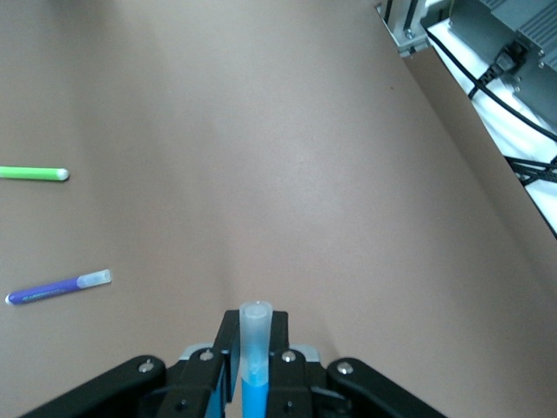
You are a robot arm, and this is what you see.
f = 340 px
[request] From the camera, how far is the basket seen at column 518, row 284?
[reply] I can't find the basket in this picture.
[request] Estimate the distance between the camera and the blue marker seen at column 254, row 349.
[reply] ~142 millimeters
